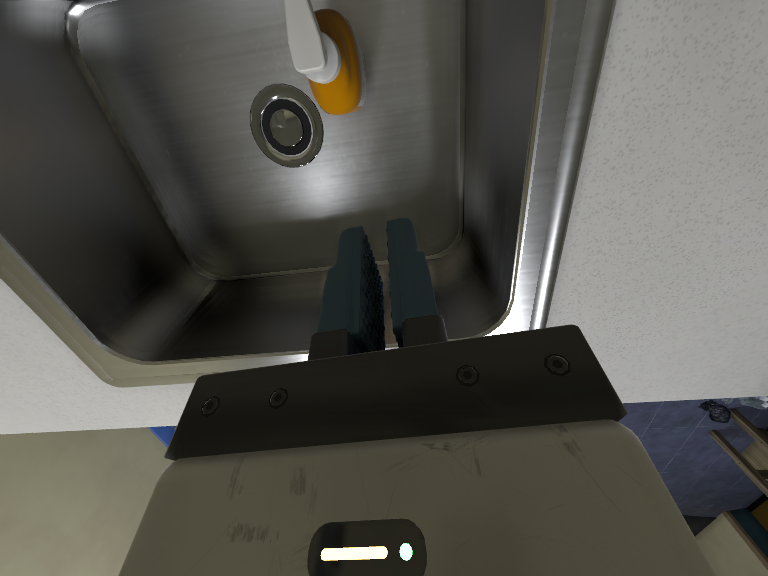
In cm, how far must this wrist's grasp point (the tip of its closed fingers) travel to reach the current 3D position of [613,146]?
20.2

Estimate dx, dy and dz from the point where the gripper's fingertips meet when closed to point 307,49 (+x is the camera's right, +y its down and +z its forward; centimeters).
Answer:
(-5.0, -14.1, 5.7)

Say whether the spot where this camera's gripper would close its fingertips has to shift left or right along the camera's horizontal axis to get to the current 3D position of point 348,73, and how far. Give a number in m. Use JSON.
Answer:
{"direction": "left", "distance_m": 0.031}

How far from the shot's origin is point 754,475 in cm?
164.6

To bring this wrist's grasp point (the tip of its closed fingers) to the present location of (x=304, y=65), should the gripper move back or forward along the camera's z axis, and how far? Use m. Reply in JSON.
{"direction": "forward", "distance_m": 0.062}

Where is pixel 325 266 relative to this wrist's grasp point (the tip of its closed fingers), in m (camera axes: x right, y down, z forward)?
(-0.094, -0.020, 0.333)

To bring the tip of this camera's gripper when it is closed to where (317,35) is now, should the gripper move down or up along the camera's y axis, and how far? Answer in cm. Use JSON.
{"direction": "up", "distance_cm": 14.7}

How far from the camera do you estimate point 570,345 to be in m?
0.06

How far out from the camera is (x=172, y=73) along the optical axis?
33.3 centimetres

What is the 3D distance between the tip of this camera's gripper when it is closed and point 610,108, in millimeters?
198

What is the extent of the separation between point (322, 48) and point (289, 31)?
22 mm

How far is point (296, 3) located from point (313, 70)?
0.03 metres

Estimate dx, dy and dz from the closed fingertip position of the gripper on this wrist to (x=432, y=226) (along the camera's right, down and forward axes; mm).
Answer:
(71, -76, 291)

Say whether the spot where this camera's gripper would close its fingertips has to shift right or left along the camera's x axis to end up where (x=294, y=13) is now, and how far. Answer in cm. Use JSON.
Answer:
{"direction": "left", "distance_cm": 5.6}

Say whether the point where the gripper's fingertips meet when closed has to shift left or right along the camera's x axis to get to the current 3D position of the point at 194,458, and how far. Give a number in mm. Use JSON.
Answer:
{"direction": "left", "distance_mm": 42}

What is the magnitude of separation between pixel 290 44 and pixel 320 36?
0.80 inches

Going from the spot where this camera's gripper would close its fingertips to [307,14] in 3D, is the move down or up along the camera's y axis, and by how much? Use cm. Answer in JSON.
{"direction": "up", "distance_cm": 15.5}

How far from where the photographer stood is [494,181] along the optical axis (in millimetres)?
282

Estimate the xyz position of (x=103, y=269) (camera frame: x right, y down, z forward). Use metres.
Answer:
(-0.334, -0.022, 0.343)

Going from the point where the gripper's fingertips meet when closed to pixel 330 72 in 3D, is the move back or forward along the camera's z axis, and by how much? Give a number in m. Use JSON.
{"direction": "forward", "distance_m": 0.089}
